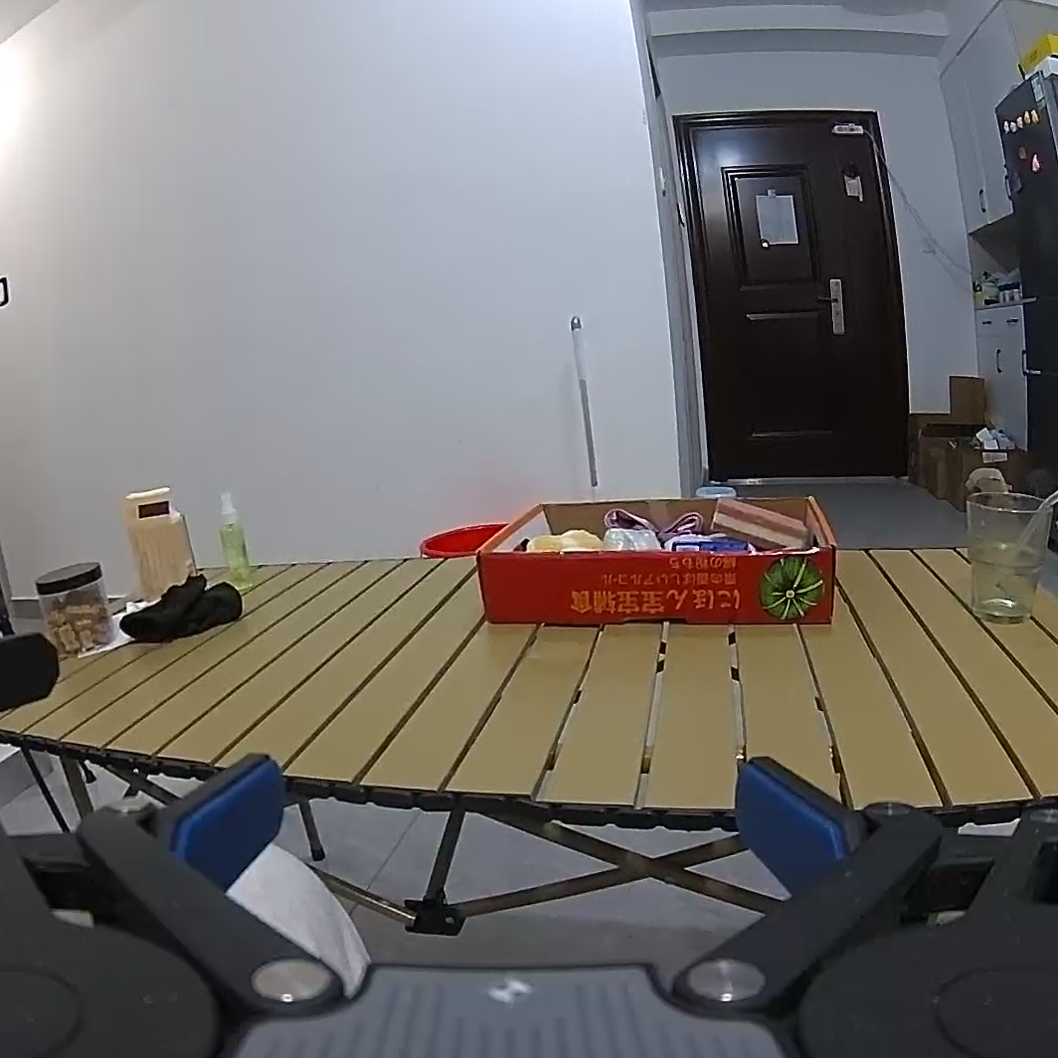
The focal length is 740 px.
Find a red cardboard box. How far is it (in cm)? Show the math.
Pixel: (607, 587)
Edge pixels: (477, 562), (834, 560)
Size in pixels = √((834 − 477)² + (562 − 560)²) = 357 px
True size ≈ 32.3 cm
Depth = focal length × true size / size in pixels = 740 × 32.3 / 357 = 67.0 cm
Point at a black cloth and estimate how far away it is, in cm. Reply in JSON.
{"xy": [187, 610], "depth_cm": 76.9}
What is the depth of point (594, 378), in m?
1.93
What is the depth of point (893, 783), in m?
0.38
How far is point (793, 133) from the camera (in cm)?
340.8
